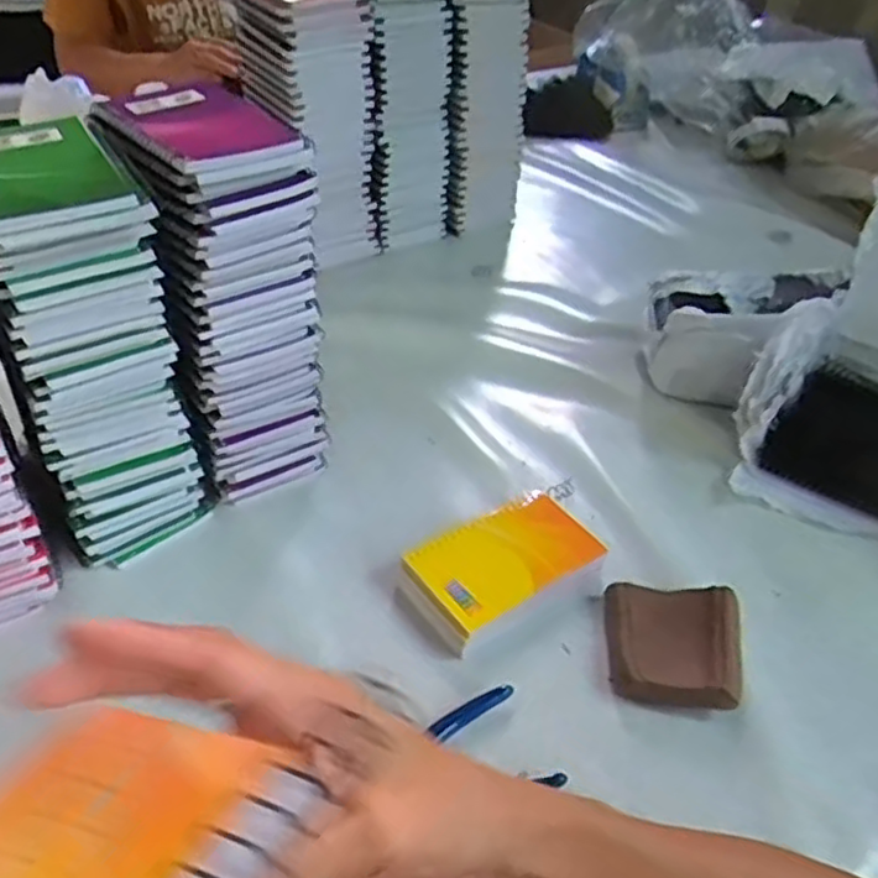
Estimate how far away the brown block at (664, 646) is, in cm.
55.1
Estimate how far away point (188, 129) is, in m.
0.521
